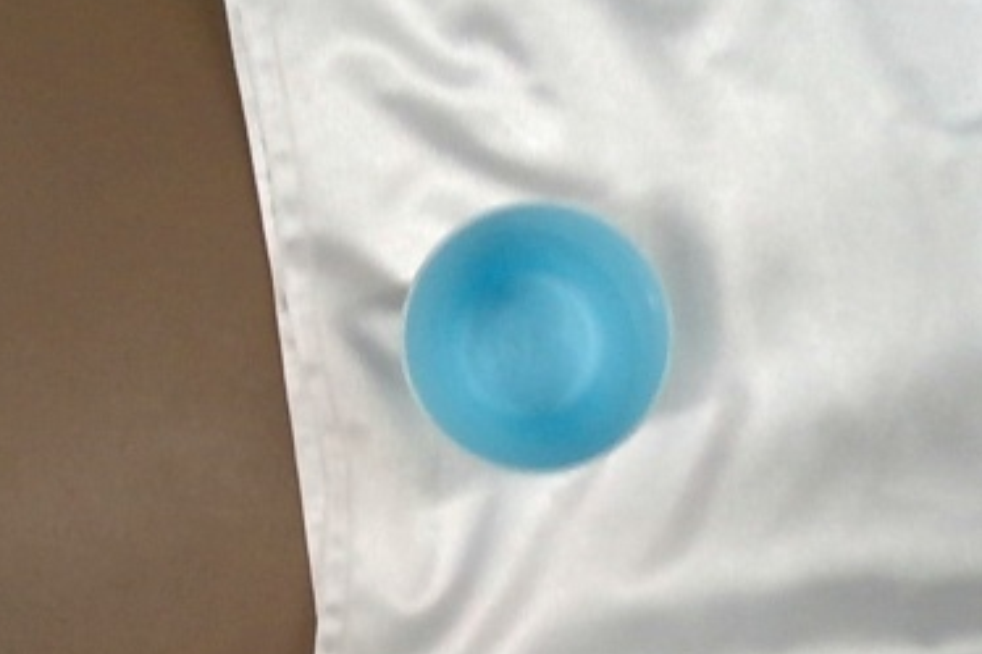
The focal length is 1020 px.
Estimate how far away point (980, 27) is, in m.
0.35
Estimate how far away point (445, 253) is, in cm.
30.7
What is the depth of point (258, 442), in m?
0.38
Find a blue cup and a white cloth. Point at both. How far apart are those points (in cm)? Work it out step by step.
Blue cup: at (536, 316), depth ≈ 36.3 cm
White cloth: at (920, 82), depth ≈ 35.5 cm
Offset in the image plane ≈ 15.7 cm
Depth offset = 36.3 − 35.5 = 0.8 cm
Distance = √(offset in the image plane² + depth offset²) = √(15.7² + 0.8²) = 15.7 cm
